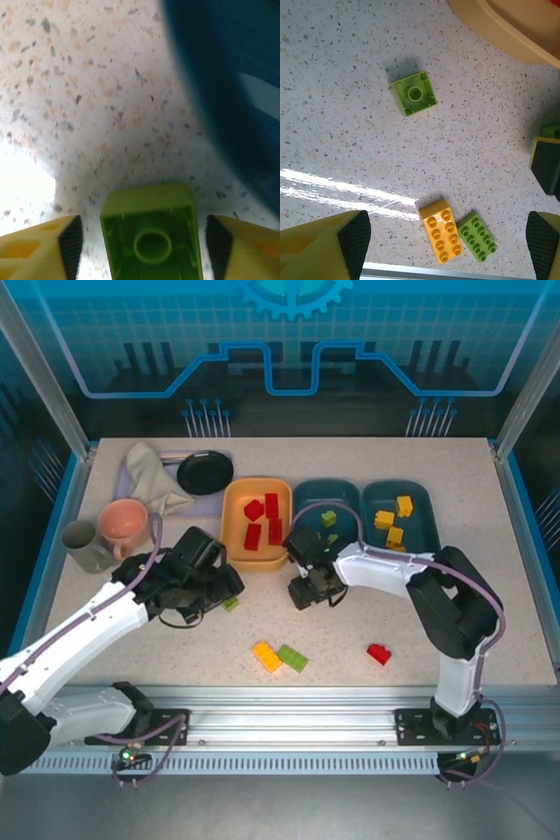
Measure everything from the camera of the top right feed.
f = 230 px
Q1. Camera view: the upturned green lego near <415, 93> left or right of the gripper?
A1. left

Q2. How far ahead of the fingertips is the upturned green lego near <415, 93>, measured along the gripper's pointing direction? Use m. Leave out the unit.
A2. 0.129

